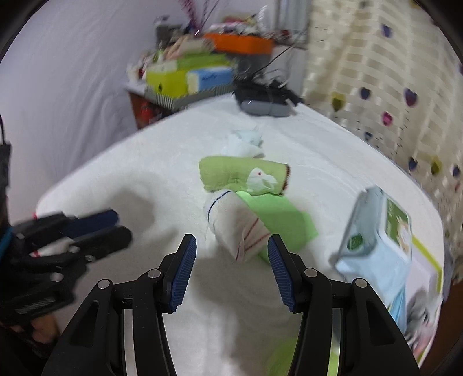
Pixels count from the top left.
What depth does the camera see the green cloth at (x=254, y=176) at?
Approx. 21.1 centimeters.
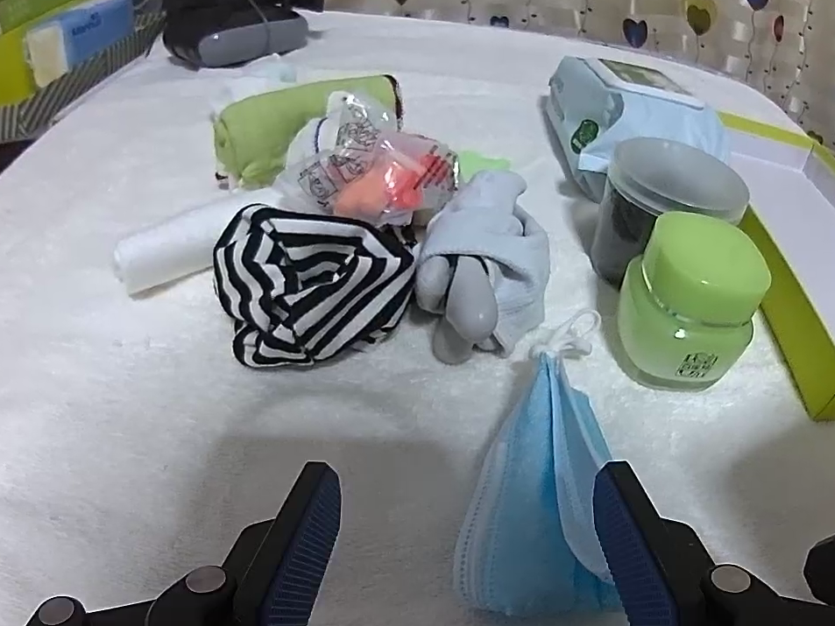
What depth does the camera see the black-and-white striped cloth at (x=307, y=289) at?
Approx. 17.8 centimeters.
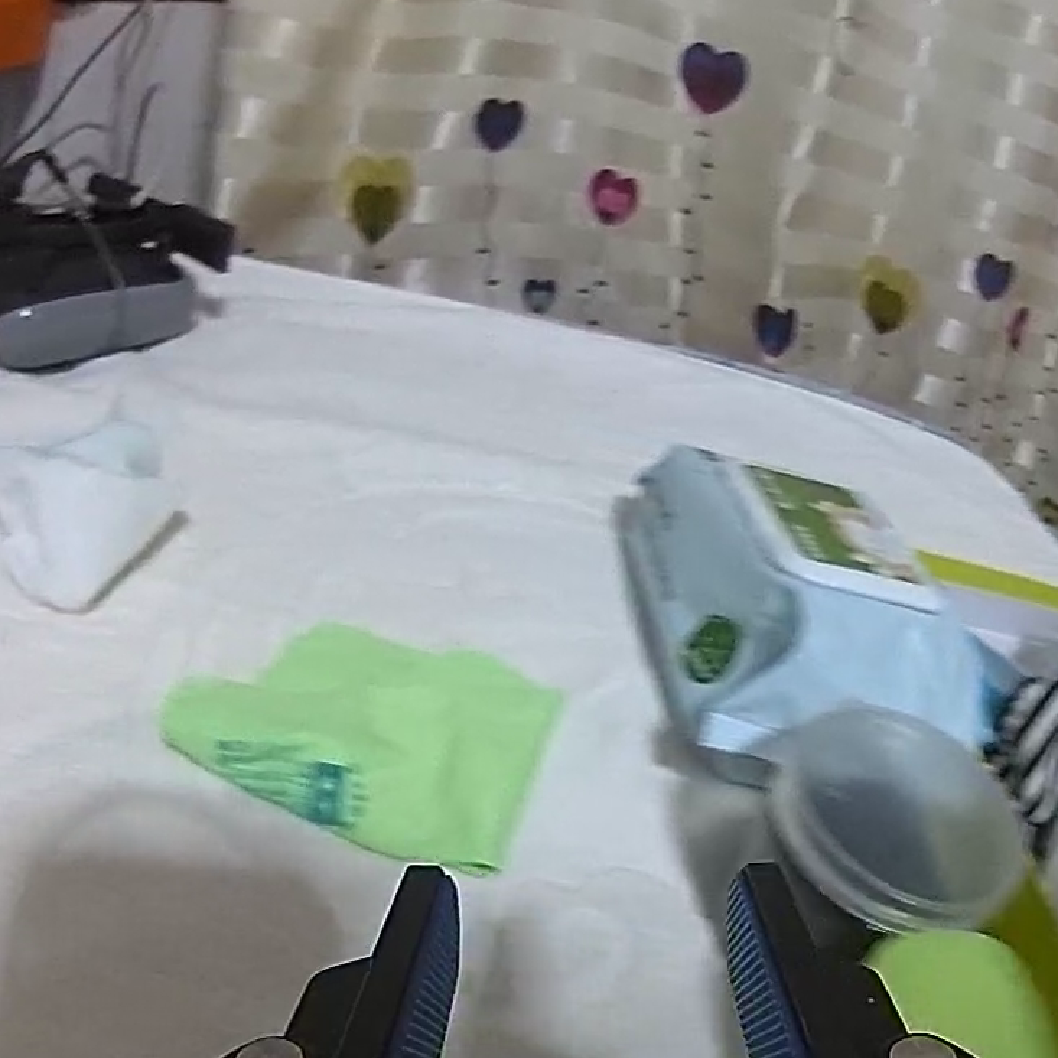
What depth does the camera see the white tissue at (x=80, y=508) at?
Approx. 24.9 centimeters.
